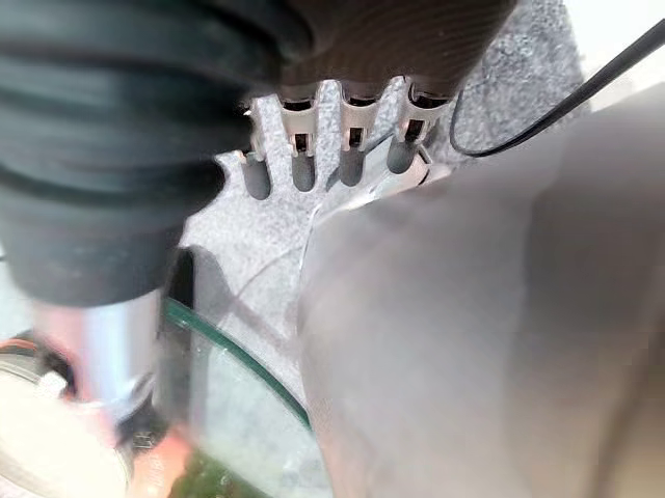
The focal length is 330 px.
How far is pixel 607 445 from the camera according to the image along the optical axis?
0.063 m

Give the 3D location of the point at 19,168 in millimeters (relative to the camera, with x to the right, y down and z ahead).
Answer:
(-60, -20, 66)

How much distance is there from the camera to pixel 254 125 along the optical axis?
0.206 ft

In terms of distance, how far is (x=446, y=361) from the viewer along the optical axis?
0.318 ft

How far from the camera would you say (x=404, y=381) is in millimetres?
104

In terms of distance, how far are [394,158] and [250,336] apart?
1.925 feet

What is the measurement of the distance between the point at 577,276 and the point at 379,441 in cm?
7.2

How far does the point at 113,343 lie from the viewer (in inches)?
5.08

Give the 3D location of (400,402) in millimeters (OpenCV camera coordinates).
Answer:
(26, 42, 101)

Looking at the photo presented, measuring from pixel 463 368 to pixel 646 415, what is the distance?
3.8 cm

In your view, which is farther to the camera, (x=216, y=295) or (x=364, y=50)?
(x=216, y=295)

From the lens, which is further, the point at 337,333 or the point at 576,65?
the point at 576,65

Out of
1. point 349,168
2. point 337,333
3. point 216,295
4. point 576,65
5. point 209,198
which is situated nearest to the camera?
point 209,198

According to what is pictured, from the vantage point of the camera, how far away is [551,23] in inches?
18.60

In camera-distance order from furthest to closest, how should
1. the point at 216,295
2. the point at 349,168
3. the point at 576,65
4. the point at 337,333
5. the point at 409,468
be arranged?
1. the point at 216,295
2. the point at 576,65
3. the point at 349,168
4. the point at 337,333
5. the point at 409,468

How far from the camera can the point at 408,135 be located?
0.151 m

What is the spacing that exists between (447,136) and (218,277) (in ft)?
1.630

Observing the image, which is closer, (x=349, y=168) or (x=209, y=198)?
(x=209, y=198)

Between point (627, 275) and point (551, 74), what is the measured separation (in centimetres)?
59.1

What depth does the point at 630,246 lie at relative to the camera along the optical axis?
0.078 m

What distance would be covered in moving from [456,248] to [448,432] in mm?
62

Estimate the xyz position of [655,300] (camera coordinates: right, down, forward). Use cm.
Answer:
(7.3, 0.7, 6.9)

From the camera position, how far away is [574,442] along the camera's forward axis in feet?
0.221
